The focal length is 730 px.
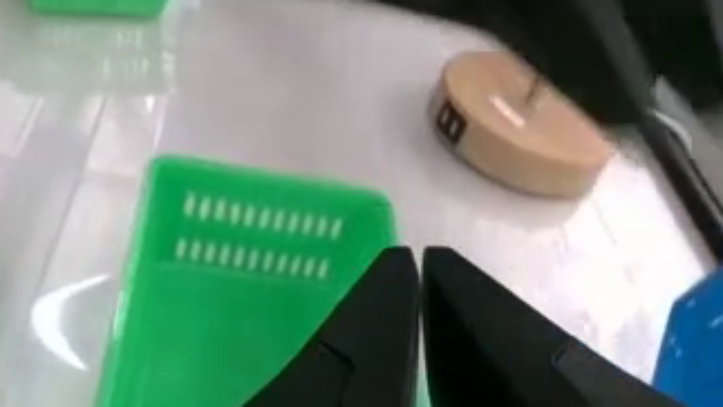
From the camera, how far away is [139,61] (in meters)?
0.479

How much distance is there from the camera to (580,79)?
0.167m

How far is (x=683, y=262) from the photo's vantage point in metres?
0.498

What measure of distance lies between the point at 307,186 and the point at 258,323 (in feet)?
0.221

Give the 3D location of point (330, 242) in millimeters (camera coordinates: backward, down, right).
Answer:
(-356, 19, -15)

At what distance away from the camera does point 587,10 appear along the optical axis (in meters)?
0.159

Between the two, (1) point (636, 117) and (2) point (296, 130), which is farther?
(2) point (296, 130)

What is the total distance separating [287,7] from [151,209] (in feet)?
1.082

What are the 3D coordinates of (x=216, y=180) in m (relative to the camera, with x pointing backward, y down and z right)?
(-0.330, -0.011, -0.065)

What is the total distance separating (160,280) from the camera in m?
0.342

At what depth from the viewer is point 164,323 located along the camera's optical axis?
1.075ft

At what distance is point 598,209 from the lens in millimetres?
514

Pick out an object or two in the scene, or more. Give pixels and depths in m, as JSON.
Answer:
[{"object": "tan round disc", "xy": [522, 121], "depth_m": 0.507}]

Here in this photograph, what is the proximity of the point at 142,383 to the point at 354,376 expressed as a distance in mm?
256

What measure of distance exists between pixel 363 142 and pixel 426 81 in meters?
0.113

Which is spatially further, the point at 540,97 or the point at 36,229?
the point at 540,97

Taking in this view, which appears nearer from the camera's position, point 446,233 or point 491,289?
point 491,289

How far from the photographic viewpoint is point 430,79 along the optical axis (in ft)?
1.902
